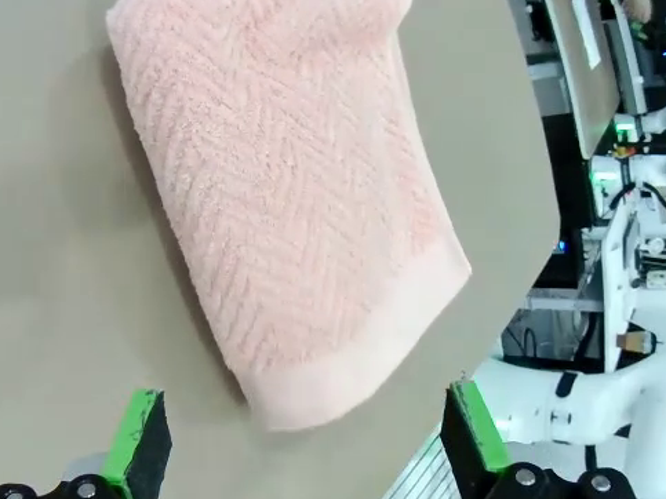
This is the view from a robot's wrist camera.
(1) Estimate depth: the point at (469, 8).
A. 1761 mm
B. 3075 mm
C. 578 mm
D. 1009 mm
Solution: C
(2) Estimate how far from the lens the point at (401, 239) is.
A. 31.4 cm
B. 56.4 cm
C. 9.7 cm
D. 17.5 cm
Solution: A
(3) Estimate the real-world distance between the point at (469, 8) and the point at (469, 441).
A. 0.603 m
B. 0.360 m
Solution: A
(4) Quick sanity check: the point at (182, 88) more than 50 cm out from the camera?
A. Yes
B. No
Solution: B
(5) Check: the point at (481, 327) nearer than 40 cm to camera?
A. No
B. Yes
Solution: A
